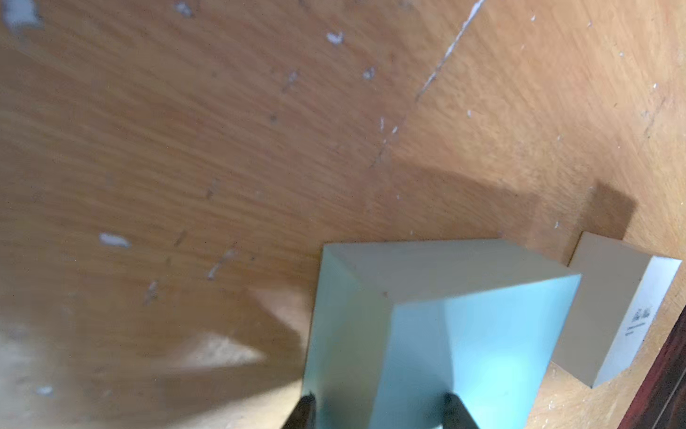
Is the camera closer to the point at (467, 17) than to the point at (33, 242)? no
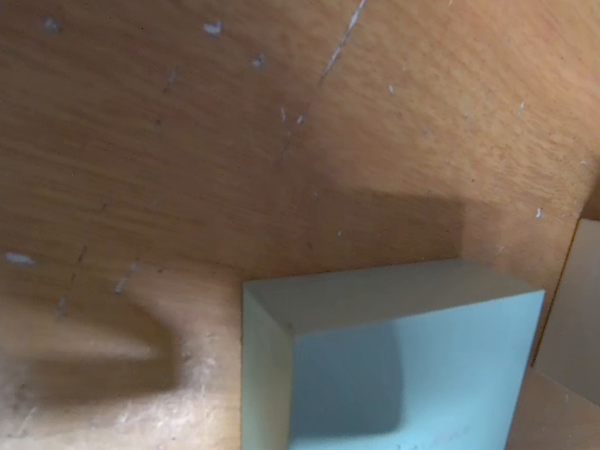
Is the camera closer to the point at (144, 287) than to the point at (362, 259)? yes
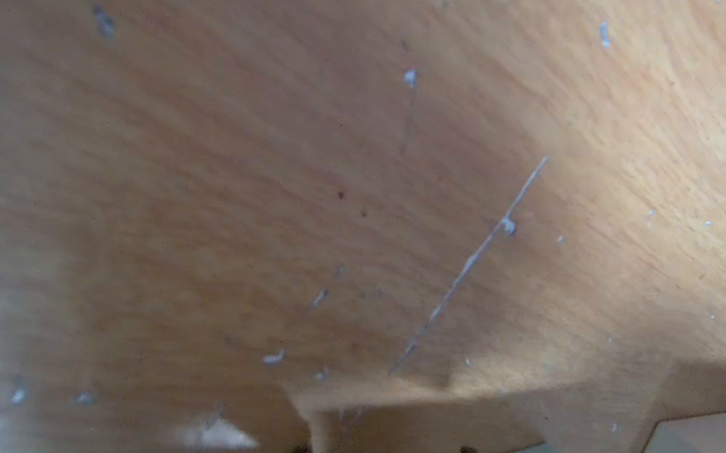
Is the camera closer to the point at (468, 387) than to the point at (384, 30)? no
